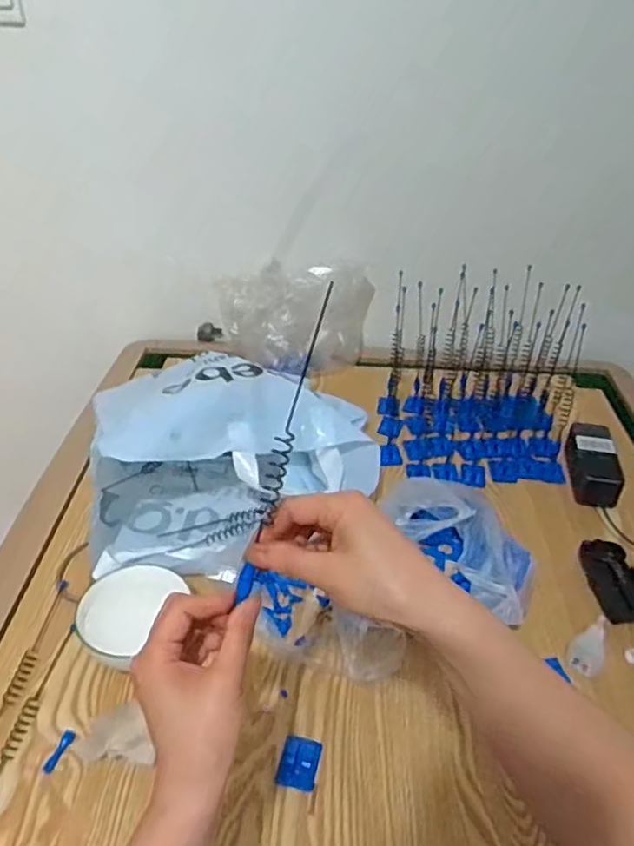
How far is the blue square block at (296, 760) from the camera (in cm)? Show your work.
Edge pixels: (306, 737), (293, 790)
Actual span ~ 4.9 cm
Apparent span = sqrt((306 - 293)**2 + (790 - 737)**2) = 55 px
Focal length ~ 660 px
Depth = focal length * actual span / apparent span = 660 * 4.9 / 55 = 58.8 cm
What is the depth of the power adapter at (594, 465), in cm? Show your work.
Edge pixels: (581, 422), (604, 509)
Actual span ~ 12.5 cm
Apparent span = sqrt((604 - 581)**2 + (509 - 422)**2) = 90 px
Depth = focal length * actual span / apparent span = 660 * 12.5 / 90 = 91.7 cm
